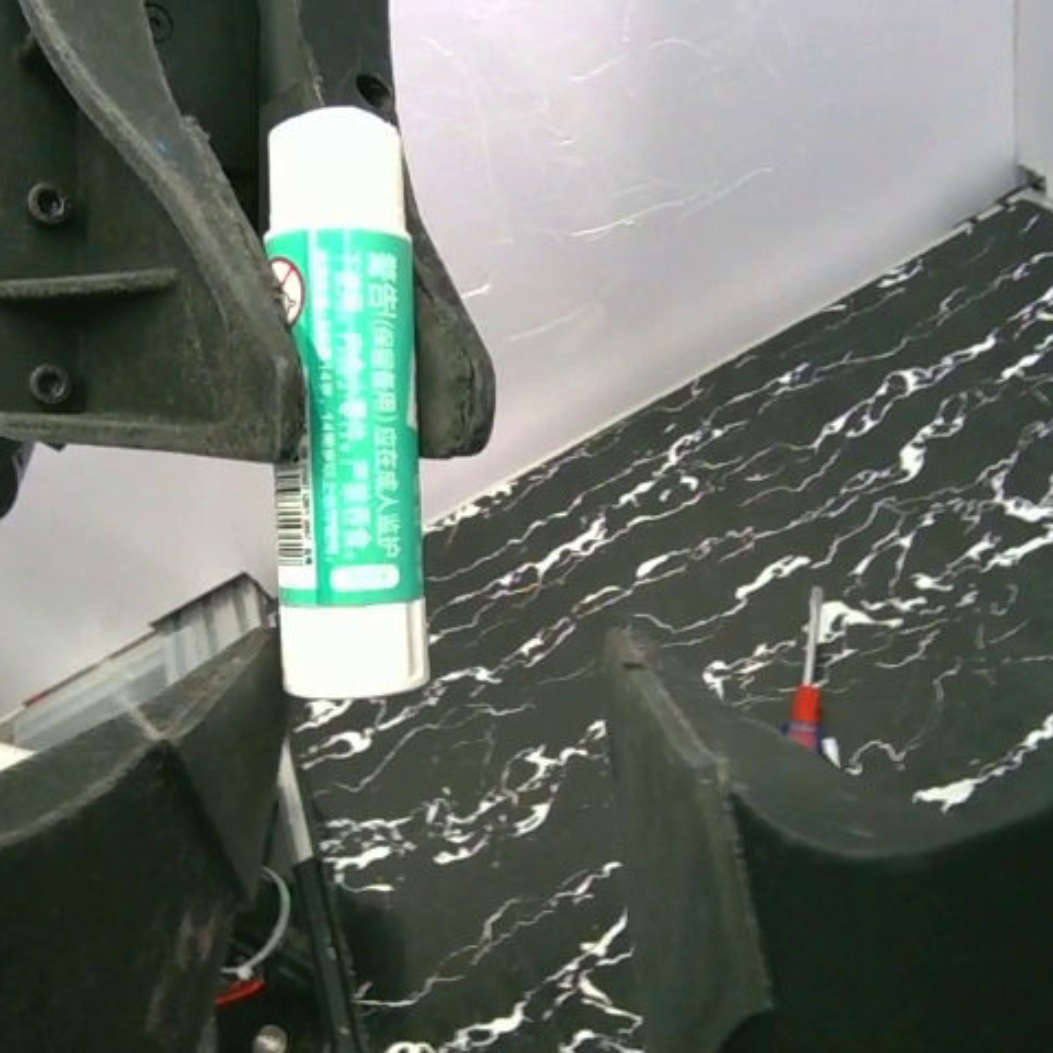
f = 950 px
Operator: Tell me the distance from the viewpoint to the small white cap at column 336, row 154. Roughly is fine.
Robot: approximately 0.12 m
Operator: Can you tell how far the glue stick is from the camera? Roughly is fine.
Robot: approximately 0.12 m
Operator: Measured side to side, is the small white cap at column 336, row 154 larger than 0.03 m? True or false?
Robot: false
